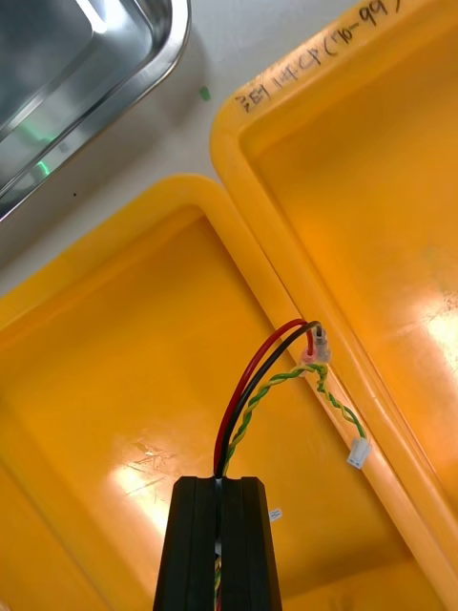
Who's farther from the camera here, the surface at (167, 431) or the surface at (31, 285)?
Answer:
The surface at (167, 431).
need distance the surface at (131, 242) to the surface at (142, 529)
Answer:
258 mm.
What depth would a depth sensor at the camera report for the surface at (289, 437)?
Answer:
283 mm.
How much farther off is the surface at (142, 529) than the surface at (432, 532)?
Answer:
110 mm.
